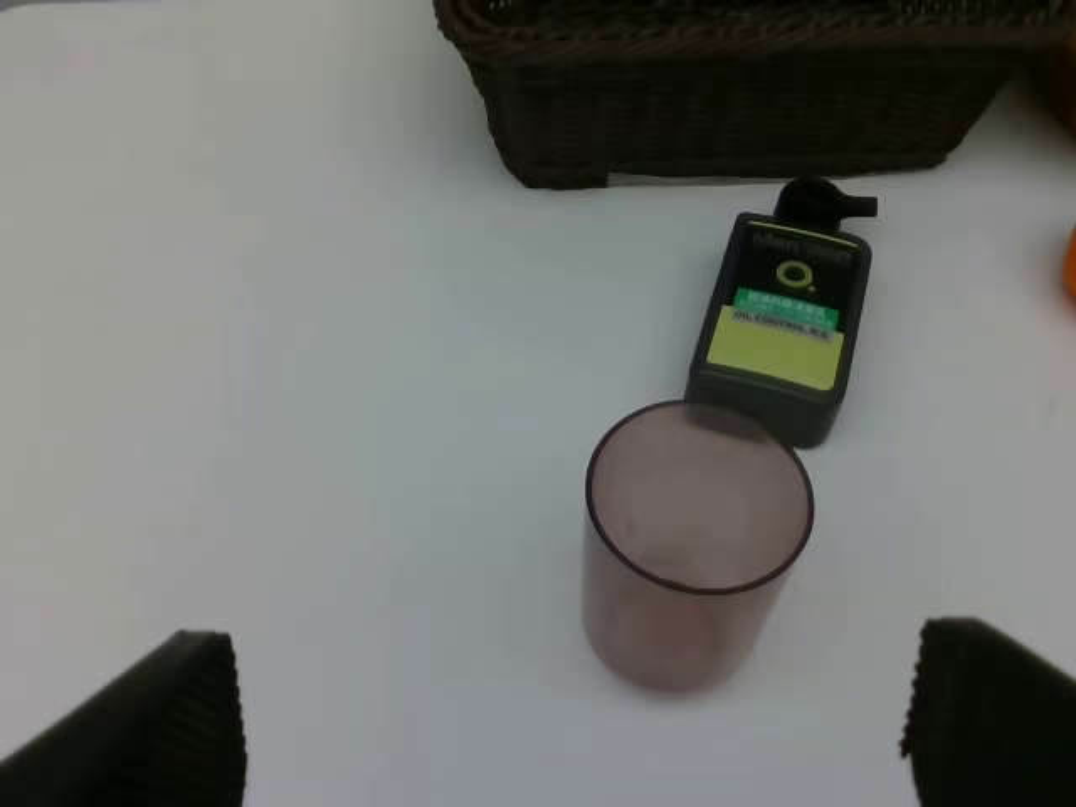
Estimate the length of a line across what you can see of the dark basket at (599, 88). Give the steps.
Real size ≈ 24.5 cm
Edges: (483, 94), (994, 94)
Size in pixels = 994 - 483 = 511 px
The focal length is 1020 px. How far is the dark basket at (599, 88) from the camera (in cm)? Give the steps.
Distance = focal length · real size / size in pixels = 1020 · 24.5 / 511 = 48.9 cm
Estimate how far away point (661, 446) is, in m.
0.34
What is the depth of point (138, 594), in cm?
39.8
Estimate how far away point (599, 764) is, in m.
0.36
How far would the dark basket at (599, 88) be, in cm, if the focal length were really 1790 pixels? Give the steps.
Distance = focal length · real size / size in pixels = 1790 · 24.5 / 511 = 85.8 cm
